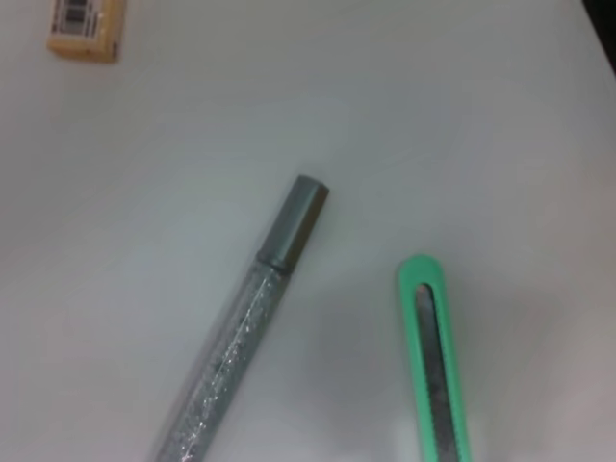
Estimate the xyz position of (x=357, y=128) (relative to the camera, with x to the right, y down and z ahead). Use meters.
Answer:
(0.015, -0.037, 0.207)

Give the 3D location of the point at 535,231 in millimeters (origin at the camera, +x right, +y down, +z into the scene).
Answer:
(76, 0, 202)

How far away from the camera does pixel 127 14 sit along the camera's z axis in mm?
213

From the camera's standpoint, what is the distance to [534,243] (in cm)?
20.2

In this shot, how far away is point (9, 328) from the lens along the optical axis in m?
0.201

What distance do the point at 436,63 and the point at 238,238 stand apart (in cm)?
9.4

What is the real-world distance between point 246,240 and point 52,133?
0.260 feet

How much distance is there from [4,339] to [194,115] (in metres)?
0.101

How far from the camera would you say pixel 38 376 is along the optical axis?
0.199m

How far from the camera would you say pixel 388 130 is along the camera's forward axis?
8.15 inches

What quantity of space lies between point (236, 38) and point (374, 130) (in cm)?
6.0

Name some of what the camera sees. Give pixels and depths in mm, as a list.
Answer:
- knife (435, 371): 194 mm
- glue (245, 337): 191 mm
- eraser (87, 29): 201 mm

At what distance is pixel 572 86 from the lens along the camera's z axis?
0.208m

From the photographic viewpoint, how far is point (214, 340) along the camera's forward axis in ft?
0.654

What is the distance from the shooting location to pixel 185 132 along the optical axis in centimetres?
20.8
